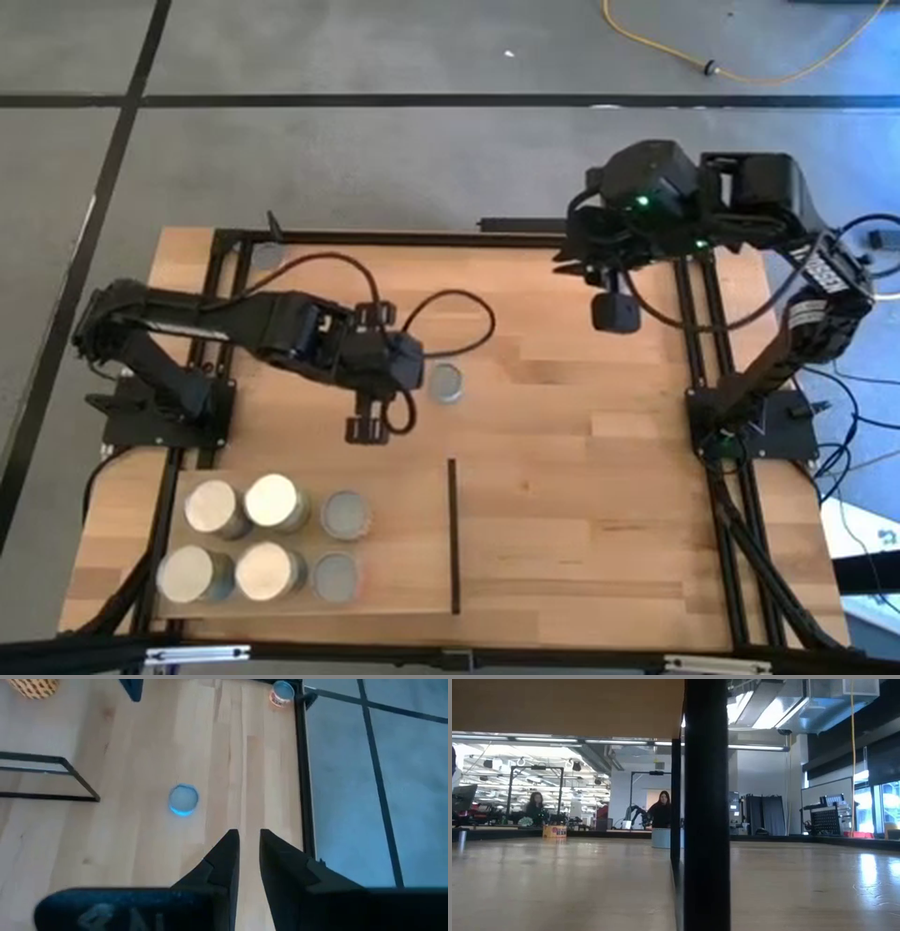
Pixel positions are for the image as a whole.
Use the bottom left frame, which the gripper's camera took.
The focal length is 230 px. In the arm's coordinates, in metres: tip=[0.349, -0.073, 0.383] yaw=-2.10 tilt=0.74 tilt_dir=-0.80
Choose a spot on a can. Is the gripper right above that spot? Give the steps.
Can: at (184, 799)
Going straight down, the gripper lands at: (184, 873)
Gap right in the image ≈ -0.013 m
Gap up in the image ≈ 0.152 m
Image right, in the arm's axes = (cos(yaw), sin(yaw)) = (cos(-2.10), sin(-2.10)) = (-0.505, -0.863)
Image up, in the arm's axes = (-sin(yaw), cos(yaw)) = (0.863, -0.505)
Move = gap right × image right + gap up × image up = -0.013 × (-0.505, -0.863) + 0.152 × (0.863, -0.505) = (0.138, -0.066) m
Goal = tip + move = (0.349, -0.073) + (0.138, -0.066) = (0.487, -0.139) m
Length of the move = √(0.138² + (-0.066)²) = 0.153 m
Lined up (within 0.02 m)? 0.153 ≥ 0.02, so no
